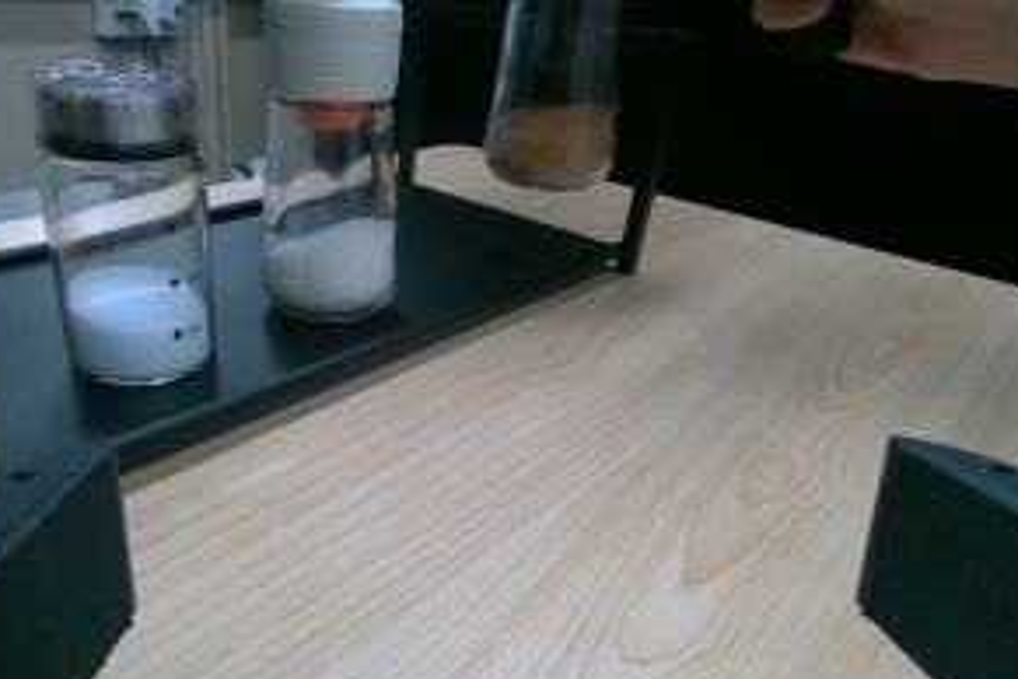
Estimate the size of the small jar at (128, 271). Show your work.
Real size ≈ 12.0 cm
Edges: (116, 68), (136, 382)
Apparent size = √((136 − 116)² + (382 − 68)²) = 315 px
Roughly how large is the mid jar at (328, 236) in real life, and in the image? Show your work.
Real size ≈ 10.3 cm
Edges: (328, 103), (328, 320)
Apparent size = 320 − 103 = 217 px
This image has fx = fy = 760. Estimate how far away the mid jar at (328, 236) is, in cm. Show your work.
Distance = focal length × real size ÷ apparent size = 760 × 10.3 ÷ 217 = 36.1 cm
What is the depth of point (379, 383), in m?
0.360
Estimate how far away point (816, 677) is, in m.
0.225
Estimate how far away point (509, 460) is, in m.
0.311
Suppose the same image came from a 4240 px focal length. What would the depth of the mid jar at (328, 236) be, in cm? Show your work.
Distance = focal length × real size ÷ apparent size = 4240 × 10.3 ÷ 217 = 201.3 cm
